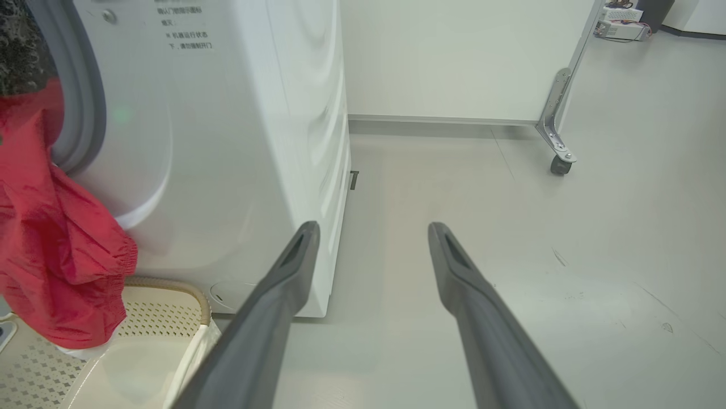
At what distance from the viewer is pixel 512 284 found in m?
0.518

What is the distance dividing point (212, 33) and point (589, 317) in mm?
639

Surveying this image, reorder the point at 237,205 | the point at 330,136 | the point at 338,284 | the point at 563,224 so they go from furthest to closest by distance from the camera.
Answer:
1. the point at 563,224
2. the point at 338,284
3. the point at 330,136
4. the point at 237,205

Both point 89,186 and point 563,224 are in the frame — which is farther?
point 563,224

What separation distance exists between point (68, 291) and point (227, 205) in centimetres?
20.5

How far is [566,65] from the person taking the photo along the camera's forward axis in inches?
28.72

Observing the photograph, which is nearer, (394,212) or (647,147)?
(394,212)

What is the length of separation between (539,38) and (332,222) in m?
0.705

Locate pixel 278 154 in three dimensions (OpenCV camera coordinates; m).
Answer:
(-0.070, -0.042, 0.236)

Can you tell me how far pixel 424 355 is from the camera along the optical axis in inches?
16.95

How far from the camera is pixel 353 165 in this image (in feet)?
2.664

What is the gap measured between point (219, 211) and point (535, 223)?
0.641 metres

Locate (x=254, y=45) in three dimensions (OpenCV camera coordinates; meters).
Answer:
(-0.071, -0.106, 0.183)

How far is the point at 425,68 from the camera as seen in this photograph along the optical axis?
0.763m

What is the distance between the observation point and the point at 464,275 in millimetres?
79

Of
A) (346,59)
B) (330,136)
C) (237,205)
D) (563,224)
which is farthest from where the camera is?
(346,59)

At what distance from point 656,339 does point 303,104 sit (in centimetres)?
64.9

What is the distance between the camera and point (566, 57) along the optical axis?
0.714 m

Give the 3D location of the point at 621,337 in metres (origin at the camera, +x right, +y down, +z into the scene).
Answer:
(0.425, 0.217, 0.436)

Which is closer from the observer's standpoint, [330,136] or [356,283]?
[330,136]

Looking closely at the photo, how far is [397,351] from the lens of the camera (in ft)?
1.434

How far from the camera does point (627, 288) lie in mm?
499

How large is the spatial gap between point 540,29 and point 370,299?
2.505 feet
